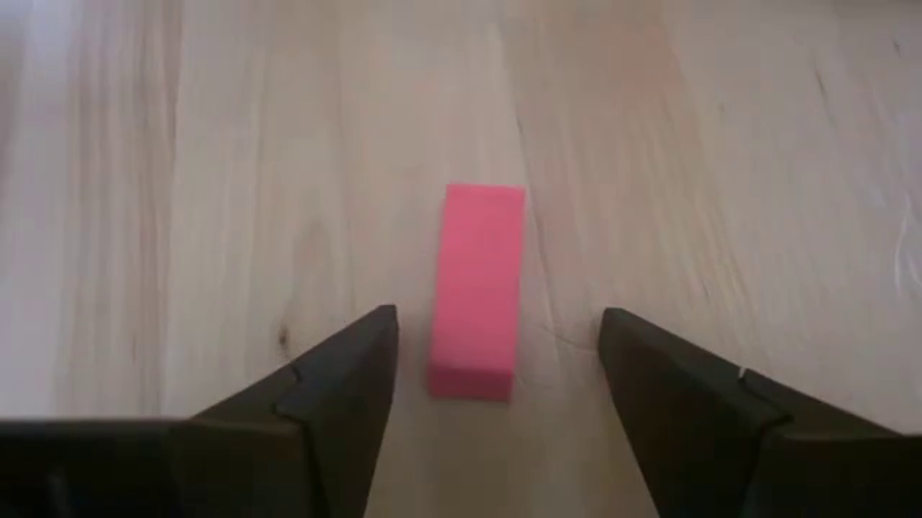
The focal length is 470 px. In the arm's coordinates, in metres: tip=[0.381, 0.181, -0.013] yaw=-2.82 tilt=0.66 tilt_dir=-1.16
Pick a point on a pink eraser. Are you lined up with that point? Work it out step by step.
Pink eraser: at (480, 311)
Where the gripper would land, going straight down: (504, 336)
Offset right in the picture ≈ -0.005 m
Offset up in the picture ≈ 0.004 m
Picture right, in the arm's axes = (cos(yaw), sin(yaw)) = (cos(-2.82), sin(-2.82)) = (-0.949, -0.316)
Picture up, in the arm's axes = (-sin(yaw), cos(yaw)) = (0.316, -0.949)
Move = offset right × picture right + offset up × picture up = -0.005 × (-0.949, -0.316) + 0.004 × (0.316, -0.949) = (0.006, -0.002) m
Target = tip + move = (0.381, 0.181) + (0.006, -0.002) = (0.387, 0.179) m
Distance to move = √(0.006² + (-0.002)²) = 0.006 m
Lined up (within 0.02 m)? 0.006 < 0.02, so yes
